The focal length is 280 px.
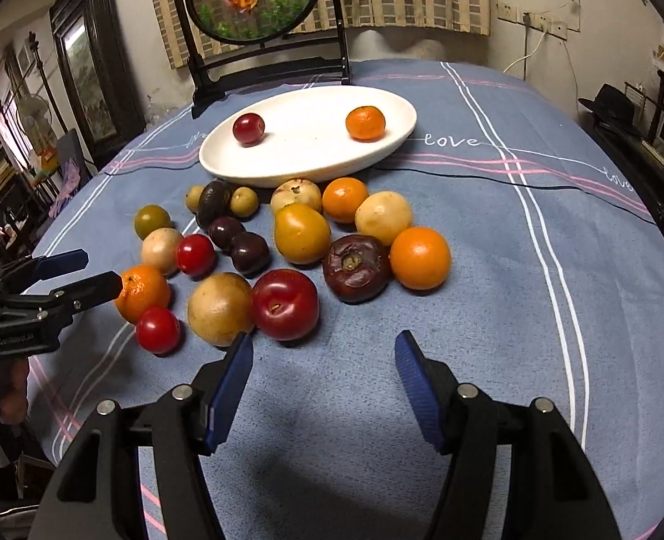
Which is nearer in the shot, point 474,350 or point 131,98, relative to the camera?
point 474,350

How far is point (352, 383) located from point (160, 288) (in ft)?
0.46

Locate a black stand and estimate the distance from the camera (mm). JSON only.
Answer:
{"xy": [266, 73], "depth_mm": 491}

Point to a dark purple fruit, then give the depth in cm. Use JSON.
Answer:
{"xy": [357, 267], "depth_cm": 16.5}

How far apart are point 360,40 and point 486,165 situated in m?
1.04

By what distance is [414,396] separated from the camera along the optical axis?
91 millimetres

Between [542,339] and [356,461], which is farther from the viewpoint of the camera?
[542,339]

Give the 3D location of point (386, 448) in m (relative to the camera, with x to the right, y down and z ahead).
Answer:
(0.027, 0.086, 0.113)

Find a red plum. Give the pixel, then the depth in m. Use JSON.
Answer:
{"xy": [249, 129], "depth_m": 0.300}

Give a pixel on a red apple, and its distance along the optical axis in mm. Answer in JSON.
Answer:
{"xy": [285, 304], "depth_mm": 138}

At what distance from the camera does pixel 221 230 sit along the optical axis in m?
0.20

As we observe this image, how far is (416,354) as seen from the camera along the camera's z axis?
0.10 m

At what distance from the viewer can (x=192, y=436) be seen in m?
0.06

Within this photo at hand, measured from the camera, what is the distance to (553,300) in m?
0.14

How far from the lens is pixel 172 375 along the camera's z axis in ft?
0.49

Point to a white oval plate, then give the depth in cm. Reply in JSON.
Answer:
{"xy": [284, 178], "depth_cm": 21.6}

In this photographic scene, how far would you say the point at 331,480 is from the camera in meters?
0.10

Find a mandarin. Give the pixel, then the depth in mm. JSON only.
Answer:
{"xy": [364, 124], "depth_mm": 267}

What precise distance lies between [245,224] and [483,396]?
0.22 m

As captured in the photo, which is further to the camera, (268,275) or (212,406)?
(268,275)

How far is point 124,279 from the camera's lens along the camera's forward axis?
6.33 inches

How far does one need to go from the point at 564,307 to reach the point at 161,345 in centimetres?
26.6

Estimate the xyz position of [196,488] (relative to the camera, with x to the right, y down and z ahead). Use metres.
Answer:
(-0.028, 0.046, 0.040)
